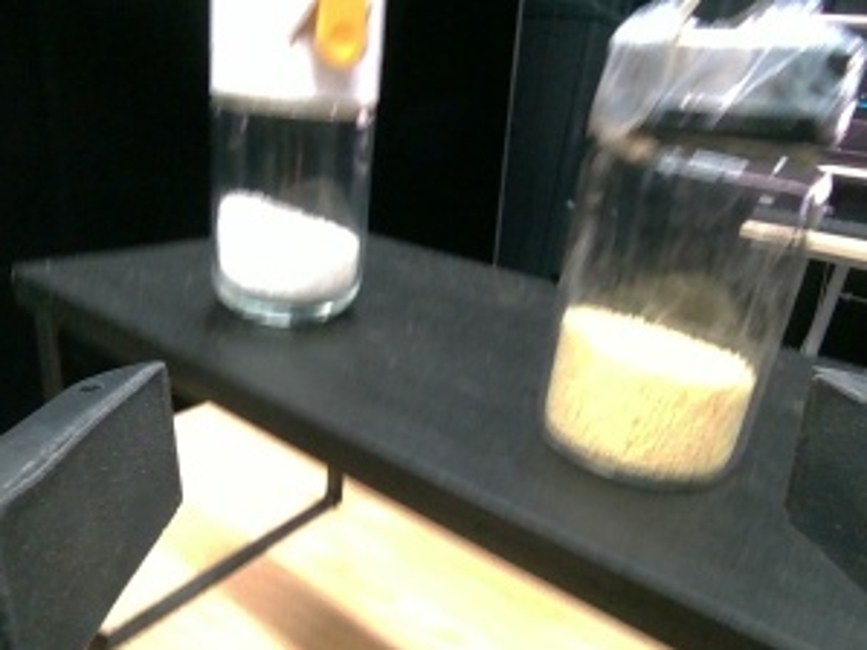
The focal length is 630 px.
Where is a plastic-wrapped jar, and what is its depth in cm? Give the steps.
Location: (703, 195)
Edge pixels: (647, 481), (735, 43)
Size in the image = sqrt((735 - 647)^2 + (481 - 43)^2) = 447 px
Real size: about 10.3 cm
Depth = focal length * real size / size in the image = 630 * 10.3 / 447 = 14.5 cm
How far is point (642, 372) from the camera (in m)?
0.155
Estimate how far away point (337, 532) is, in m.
0.460
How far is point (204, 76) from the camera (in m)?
1.203
